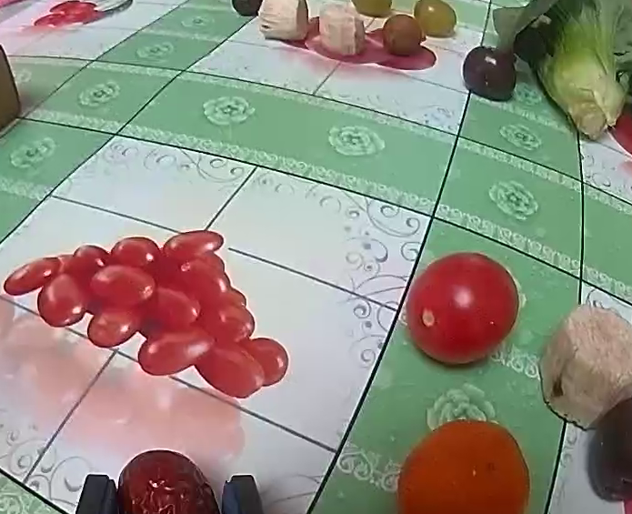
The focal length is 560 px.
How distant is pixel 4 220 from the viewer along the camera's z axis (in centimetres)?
18.5

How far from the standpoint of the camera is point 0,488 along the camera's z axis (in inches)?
4.53

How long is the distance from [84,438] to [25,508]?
2.4 centimetres

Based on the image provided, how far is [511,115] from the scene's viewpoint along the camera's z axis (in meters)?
0.256

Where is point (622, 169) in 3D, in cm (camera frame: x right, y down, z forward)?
(14.8, -4.5, 23.5)

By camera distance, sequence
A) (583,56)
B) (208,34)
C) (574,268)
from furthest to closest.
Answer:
(208,34), (583,56), (574,268)

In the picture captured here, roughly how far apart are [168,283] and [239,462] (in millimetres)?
62

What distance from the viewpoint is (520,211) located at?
203 mm

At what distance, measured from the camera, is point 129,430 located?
0.131m

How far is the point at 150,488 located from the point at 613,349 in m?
0.121

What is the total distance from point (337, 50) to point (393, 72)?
3.2 centimetres

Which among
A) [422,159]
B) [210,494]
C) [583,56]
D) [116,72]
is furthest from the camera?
[116,72]

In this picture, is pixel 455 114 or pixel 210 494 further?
pixel 455 114

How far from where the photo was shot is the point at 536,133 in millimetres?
247

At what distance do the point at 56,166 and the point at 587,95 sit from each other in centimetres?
24.0

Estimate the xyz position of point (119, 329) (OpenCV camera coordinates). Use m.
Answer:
(-0.056, 0.021, 0.153)

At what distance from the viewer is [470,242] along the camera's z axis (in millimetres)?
188

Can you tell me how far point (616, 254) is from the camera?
7.63 inches

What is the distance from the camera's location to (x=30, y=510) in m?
0.112

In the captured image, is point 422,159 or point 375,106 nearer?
point 422,159

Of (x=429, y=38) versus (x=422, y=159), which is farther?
(x=429, y=38)

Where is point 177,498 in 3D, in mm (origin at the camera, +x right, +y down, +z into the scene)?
(-27, 49, 104)

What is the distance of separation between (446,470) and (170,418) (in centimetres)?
7.0
